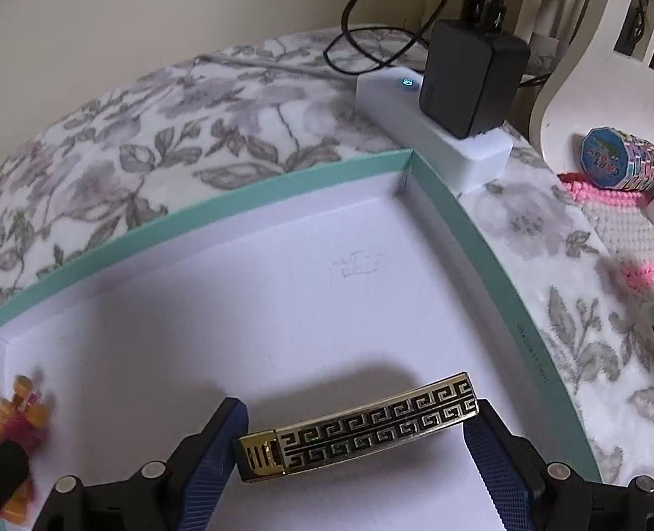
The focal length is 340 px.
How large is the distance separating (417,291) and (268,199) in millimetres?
85

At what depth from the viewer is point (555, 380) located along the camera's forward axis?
4.00 inches

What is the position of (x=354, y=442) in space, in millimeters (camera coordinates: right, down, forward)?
(8, 58, 100)

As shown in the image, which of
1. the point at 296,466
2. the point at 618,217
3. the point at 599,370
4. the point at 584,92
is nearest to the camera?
the point at 296,466

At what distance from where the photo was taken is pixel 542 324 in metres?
0.143

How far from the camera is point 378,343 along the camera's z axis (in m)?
0.141

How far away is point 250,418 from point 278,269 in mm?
71

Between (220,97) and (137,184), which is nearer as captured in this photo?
(137,184)

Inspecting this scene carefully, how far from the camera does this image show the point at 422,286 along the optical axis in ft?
0.509

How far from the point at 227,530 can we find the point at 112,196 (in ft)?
0.724

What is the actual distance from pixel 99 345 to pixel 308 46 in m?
0.353

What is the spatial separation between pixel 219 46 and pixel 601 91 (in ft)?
1.381

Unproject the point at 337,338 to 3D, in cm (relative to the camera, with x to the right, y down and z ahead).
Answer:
(0.5, 3.1, 14.3)

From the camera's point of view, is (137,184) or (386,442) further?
(137,184)

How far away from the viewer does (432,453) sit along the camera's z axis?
0.114m

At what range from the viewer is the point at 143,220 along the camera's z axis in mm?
190

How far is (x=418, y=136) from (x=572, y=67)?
0.444ft

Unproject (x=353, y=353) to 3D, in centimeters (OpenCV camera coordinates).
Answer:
(1.1, 3.7, 13.9)

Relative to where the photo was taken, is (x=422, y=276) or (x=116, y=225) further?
(x=116, y=225)

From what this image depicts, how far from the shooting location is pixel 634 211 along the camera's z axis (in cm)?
21.3

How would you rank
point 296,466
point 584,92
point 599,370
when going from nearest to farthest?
point 296,466
point 599,370
point 584,92

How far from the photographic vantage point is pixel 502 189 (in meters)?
0.194

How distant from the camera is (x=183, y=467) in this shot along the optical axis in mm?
69
